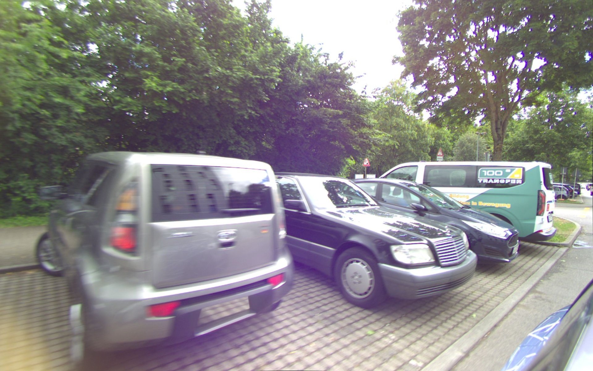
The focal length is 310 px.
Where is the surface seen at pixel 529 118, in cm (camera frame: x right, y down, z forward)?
(2061, -531, 2663)

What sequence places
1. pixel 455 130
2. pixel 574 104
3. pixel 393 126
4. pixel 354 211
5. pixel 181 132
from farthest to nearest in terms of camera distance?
pixel 455 130 → pixel 393 126 → pixel 574 104 → pixel 181 132 → pixel 354 211

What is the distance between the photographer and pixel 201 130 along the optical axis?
1113 centimetres

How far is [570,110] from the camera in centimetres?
2708

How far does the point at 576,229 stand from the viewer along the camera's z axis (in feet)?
31.8

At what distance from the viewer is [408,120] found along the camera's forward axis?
43437 millimetres

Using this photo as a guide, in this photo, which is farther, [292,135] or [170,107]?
[292,135]

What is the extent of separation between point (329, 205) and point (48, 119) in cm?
702

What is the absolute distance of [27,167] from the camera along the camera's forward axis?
25.5 ft

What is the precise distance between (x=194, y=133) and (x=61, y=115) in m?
3.78

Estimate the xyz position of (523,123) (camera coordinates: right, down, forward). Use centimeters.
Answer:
(2279, -552, 3027)

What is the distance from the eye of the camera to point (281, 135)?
42.1 feet

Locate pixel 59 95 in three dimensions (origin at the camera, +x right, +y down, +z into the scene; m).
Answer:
(-5.83, -2.07, 7.68)

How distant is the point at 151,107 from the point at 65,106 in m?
1.98

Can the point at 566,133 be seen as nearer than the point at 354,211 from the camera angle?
No

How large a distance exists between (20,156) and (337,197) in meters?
8.00

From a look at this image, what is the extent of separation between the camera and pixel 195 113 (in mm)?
9675

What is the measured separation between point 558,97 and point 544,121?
7.22ft

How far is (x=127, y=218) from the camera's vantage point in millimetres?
2106

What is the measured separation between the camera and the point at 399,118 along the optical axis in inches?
1675

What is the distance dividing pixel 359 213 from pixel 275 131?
27.3ft

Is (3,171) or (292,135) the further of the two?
(292,135)

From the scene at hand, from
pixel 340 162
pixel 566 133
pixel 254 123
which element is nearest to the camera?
pixel 254 123
